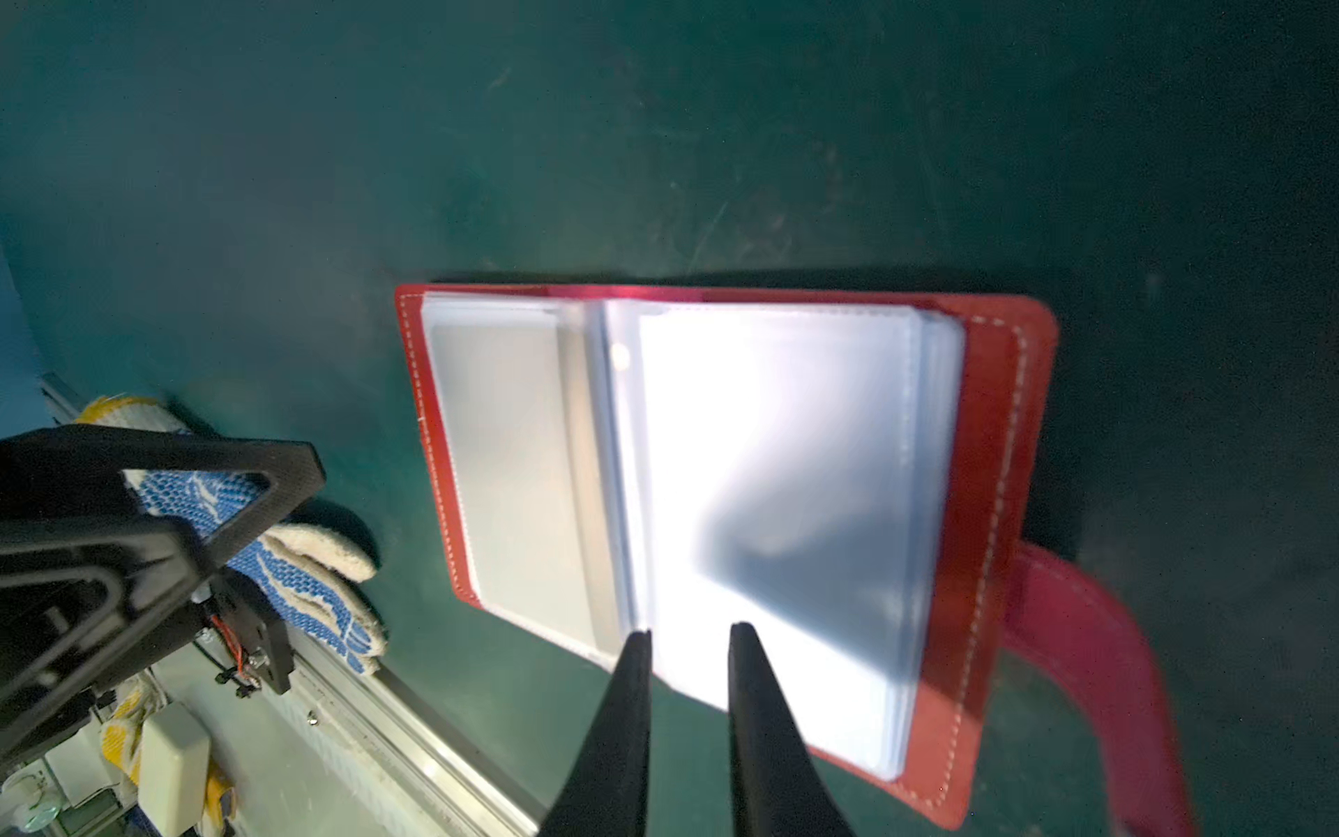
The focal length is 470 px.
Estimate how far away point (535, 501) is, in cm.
13.2
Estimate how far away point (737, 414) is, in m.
0.10
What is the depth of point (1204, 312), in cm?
6.6
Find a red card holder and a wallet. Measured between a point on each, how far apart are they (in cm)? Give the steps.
Red card holder: at (1006, 323), depth ≈ 7.3 cm
Wallet: at (704, 460), depth ≈ 10.2 cm
Offset in the image plane ≈ 5.0 cm
Depth offset = 10.2 − 7.3 = 2.9 cm
Straight-line distance = √(offset in the image plane² + depth offset²) = √(5.0² + 2.9²) = 5.8 cm
